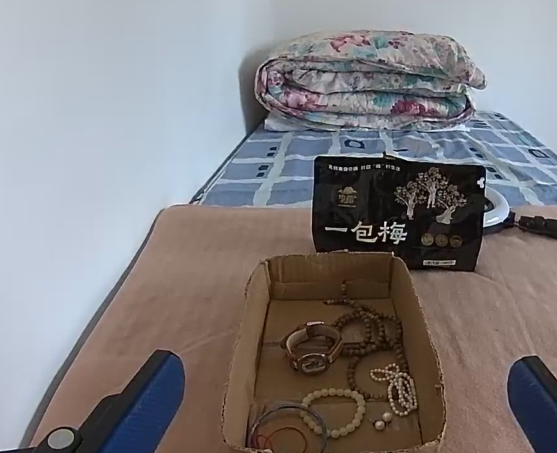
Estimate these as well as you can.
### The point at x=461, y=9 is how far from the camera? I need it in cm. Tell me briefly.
Somewhere near 139.3 cm.

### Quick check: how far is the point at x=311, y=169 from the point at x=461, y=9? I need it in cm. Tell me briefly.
Best guess: 115.3 cm.

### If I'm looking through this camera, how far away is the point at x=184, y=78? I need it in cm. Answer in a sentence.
It's about 78.4 cm away.

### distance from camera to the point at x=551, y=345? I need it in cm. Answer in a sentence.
It's roughly 36.2 cm from the lens.

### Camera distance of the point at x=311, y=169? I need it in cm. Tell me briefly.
Around 94.4 cm.

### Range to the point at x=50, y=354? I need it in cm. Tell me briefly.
Looks like 40.1 cm.

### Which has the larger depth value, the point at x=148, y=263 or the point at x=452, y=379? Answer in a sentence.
The point at x=148, y=263 is deeper.

